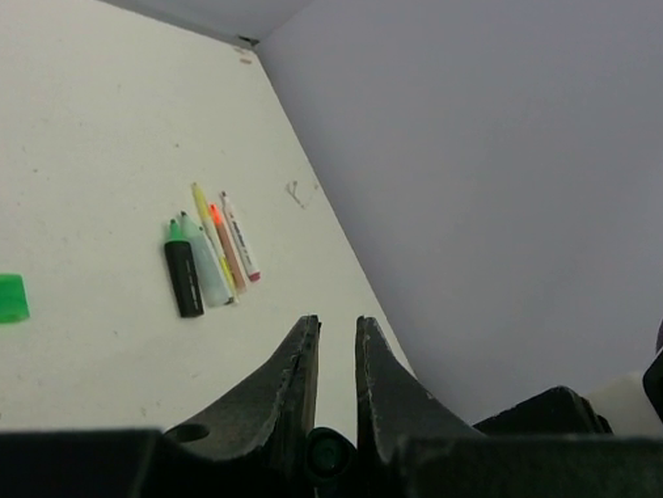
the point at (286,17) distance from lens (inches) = 34.3
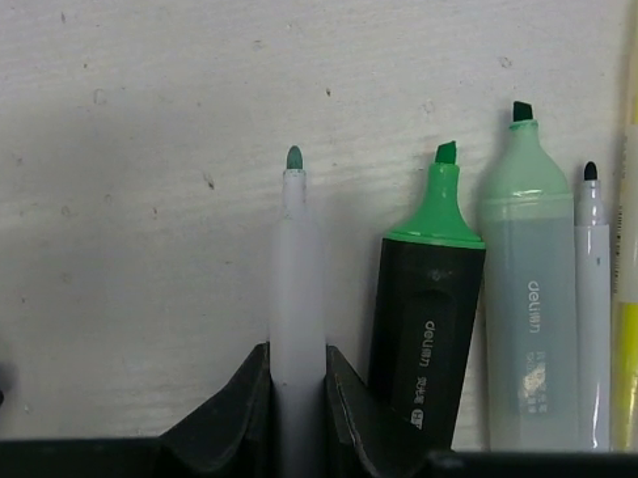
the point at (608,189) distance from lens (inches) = 5.8
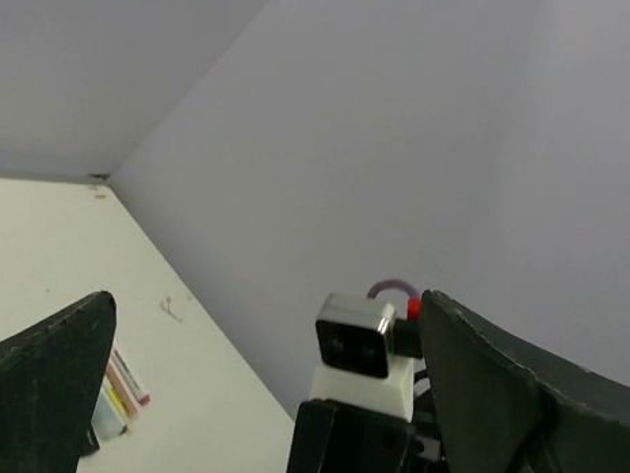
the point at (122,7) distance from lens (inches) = 25.8
